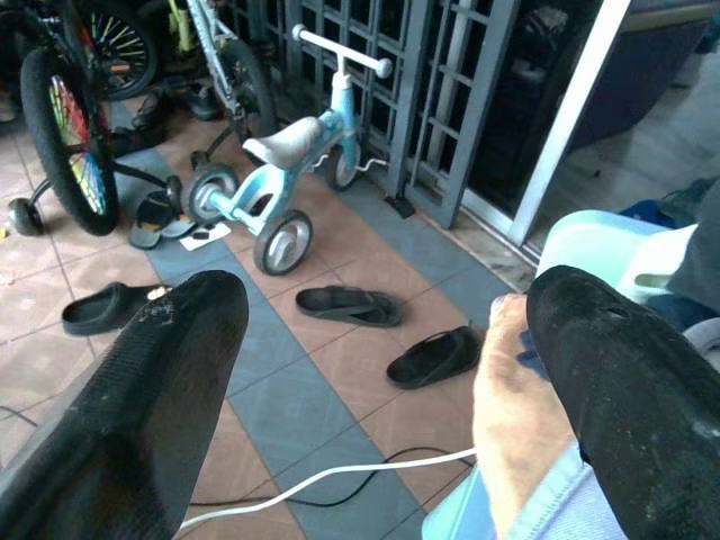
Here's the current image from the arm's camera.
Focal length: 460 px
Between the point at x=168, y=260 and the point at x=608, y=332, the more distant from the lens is the point at x=168, y=260.
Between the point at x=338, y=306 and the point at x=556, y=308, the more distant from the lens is the point at x=338, y=306.
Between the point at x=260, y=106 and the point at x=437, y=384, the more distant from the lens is the point at x=260, y=106.
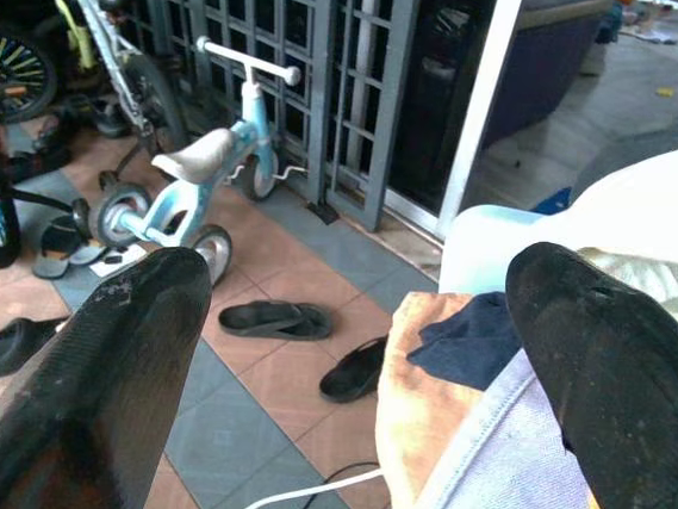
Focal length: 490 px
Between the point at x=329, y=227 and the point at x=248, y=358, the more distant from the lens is the point at x=329, y=227.
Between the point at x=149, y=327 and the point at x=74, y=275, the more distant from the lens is the point at x=74, y=275.
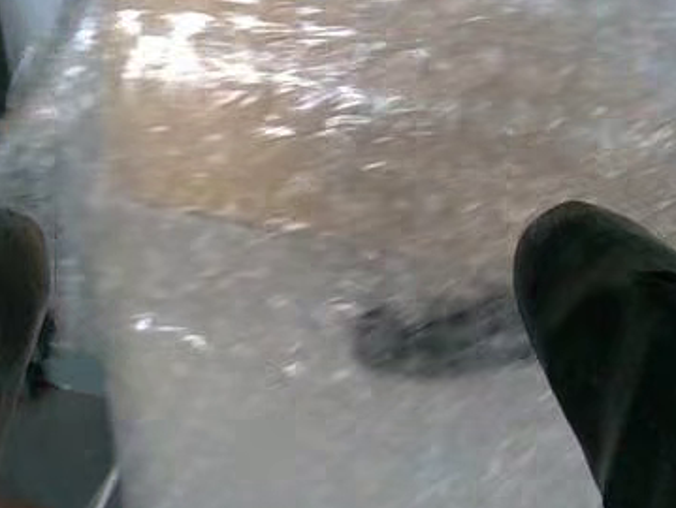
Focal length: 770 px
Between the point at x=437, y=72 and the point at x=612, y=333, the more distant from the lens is the point at x=437, y=72.
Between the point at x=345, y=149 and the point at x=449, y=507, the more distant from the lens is the point at x=449, y=507.
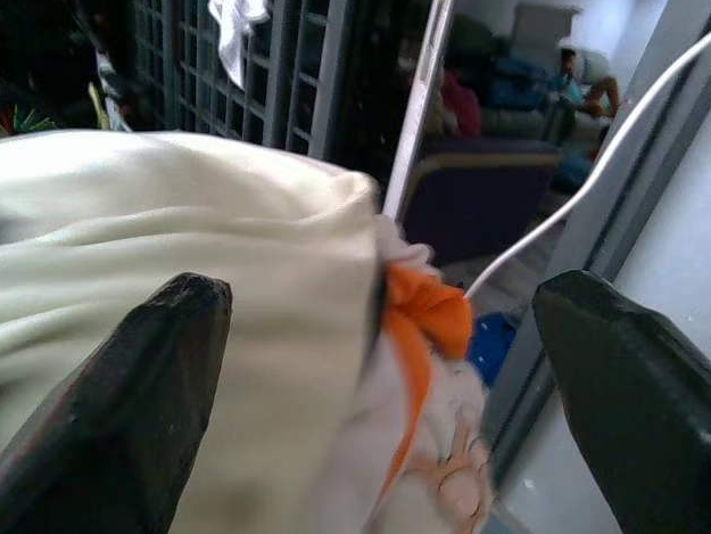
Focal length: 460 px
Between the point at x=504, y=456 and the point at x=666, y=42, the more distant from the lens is the point at x=504, y=456.
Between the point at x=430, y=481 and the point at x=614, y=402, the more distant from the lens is the point at x=430, y=481.
